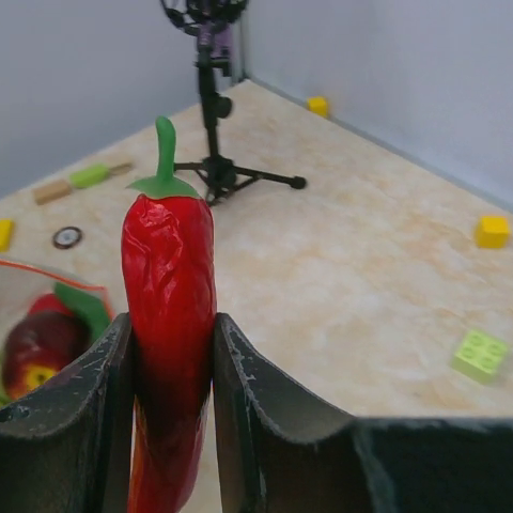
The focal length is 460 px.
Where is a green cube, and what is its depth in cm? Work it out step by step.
Position in the image: (480, 355)
Edges: (469, 377), (490, 336)
Span in pixels = sqrt((490 - 469)^2 + (377 - 336)^2) = 46 px
Real span: about 4.2 cm
Distance from the camera = focal length * real span / span in pixels = 460 * 4.2 / 46 = 42.0 cm
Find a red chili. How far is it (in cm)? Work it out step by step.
Position in the image: (168, 224)
Edges: (130, 316), (215, 314)
Span in pixels = sqrt((215 - 130)^2 + (316 - 314)^2) = 85 px
Real span: about 2.3 cm
Distance from the camera = focal length * real span / span in pixels = 460 * 2.3 / 85 = 12.4 cm
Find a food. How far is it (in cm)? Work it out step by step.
Position in the image: (48, 339)
Edges: (1, 375), (76, 318)
Span in pixels = sqrt((76 - 1)^2 + (375 - 318)^2) = 94 px
Real span: about 6.7 cm
Distance from the camera = focal length * real span / span in pixels = 460 * 6.7 / 94 = 32.8 cm
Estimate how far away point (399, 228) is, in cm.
53.7
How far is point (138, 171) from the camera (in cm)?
67.2
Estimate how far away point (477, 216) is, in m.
0.53
